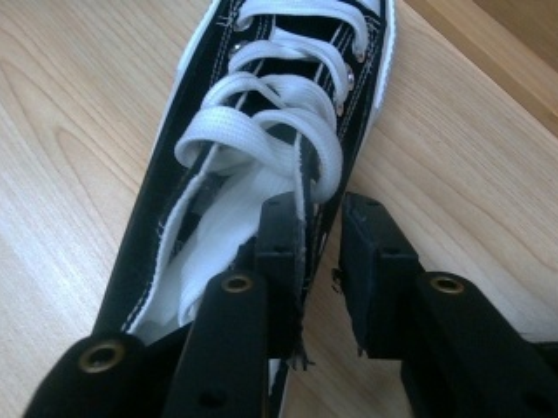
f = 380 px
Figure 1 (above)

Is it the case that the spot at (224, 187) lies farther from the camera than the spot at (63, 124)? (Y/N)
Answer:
N
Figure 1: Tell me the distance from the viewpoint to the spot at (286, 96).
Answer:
about 12 centimetres
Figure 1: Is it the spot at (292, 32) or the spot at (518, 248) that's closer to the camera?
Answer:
the spot at (292, 32)
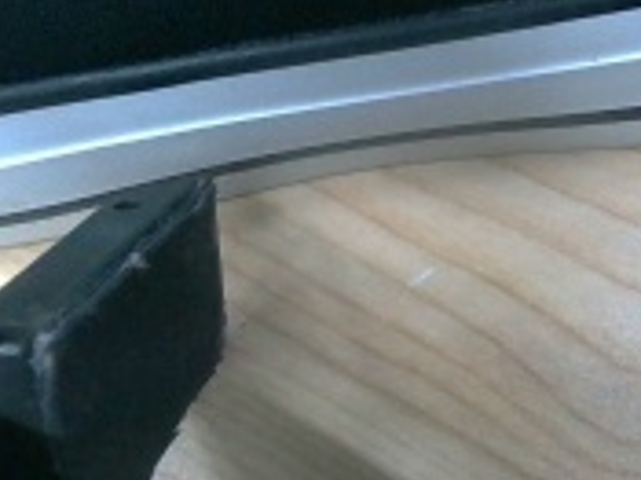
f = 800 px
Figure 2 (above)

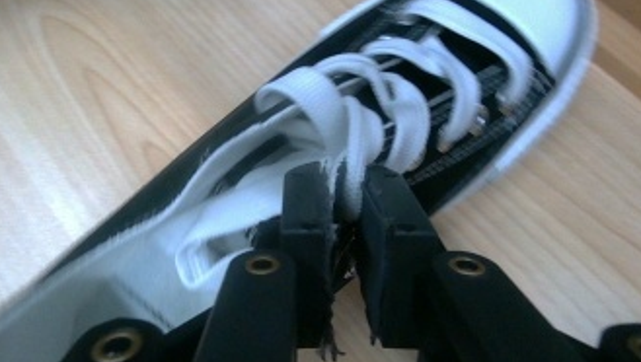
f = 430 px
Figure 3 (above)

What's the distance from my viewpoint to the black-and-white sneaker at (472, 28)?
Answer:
about 14 centimetres
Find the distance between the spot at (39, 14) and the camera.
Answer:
about 20 centimetres
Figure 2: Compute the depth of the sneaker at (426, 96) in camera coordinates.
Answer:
about 9 centimetres
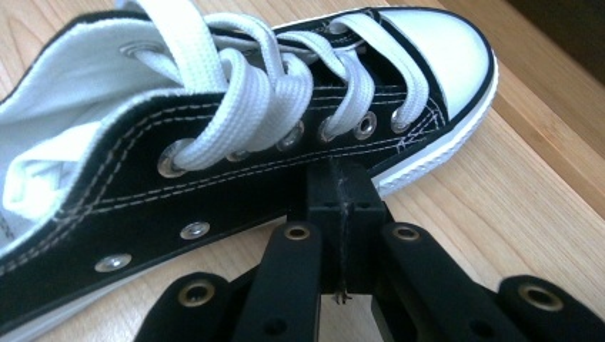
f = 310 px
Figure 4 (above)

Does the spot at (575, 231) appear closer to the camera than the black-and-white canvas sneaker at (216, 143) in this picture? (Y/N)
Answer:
N
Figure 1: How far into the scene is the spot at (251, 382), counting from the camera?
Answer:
about 5 centimetres
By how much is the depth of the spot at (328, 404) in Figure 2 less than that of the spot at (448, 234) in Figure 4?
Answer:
5 centimetres
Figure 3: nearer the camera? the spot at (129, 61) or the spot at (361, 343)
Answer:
the spot at (361, 343)
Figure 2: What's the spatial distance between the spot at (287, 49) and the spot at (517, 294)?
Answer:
about 4 centimetres
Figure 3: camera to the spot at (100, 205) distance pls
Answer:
about 17 centimetres
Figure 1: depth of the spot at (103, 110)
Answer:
about 18 centimetres
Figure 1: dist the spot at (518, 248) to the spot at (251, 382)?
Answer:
about 17 centimetres
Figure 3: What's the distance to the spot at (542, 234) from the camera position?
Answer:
about 18 centimetres
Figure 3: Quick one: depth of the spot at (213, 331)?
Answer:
about 6 centimetres
